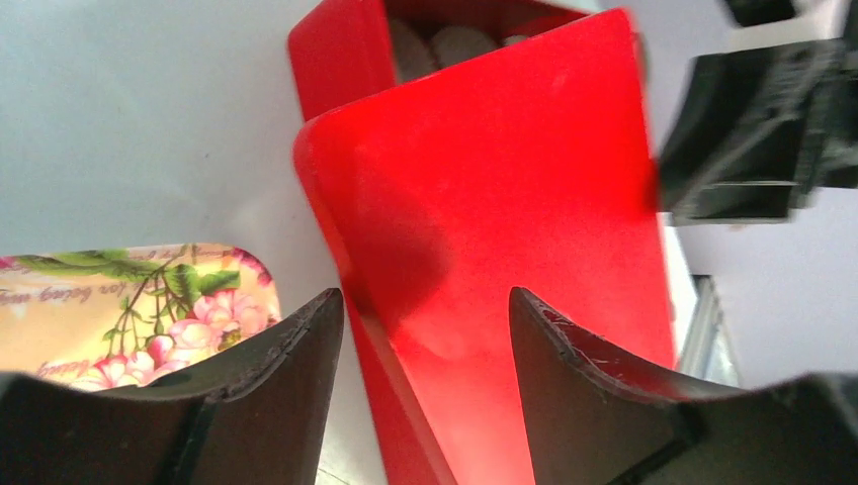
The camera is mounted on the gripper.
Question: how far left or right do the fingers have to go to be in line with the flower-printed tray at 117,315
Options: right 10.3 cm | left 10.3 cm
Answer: left 10.3 cm

